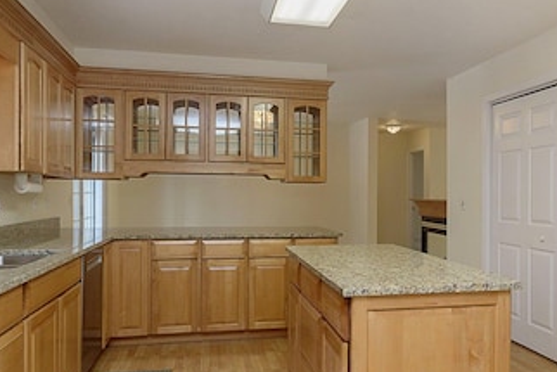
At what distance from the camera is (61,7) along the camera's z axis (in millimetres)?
3107

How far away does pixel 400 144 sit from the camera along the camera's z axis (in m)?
9.34

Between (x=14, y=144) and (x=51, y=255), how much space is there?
622 mm

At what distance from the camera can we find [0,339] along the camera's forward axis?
1777 millimetres

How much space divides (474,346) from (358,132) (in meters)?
6.08

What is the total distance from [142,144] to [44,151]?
3.50 feet

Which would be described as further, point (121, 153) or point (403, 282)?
point (121, 153)

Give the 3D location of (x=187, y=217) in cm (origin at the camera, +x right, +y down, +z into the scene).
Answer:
(-121, 42, 642)

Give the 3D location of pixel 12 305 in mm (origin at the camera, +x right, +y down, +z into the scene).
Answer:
(-1021, 461, 1870)

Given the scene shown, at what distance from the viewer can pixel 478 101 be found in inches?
164

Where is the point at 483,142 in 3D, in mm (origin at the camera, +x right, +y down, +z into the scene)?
(1808, -381, 4038)

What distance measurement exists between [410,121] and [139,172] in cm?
486

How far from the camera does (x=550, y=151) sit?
10.9ft

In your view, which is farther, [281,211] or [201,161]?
[281,211]

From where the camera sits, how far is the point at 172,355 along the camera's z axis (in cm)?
358

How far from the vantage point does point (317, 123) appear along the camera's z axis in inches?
168

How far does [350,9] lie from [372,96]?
2.70 meters

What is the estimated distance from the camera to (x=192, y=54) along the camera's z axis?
4108 millimetres

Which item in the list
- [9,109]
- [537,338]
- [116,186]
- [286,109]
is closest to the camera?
[9,109]

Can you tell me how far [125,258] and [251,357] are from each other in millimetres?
1237

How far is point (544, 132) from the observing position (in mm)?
3385

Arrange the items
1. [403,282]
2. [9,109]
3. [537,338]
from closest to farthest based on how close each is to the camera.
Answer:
1. [403,282]
2. [9,109]
3. [537,338]

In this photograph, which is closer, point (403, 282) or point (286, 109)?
point (403, 282)
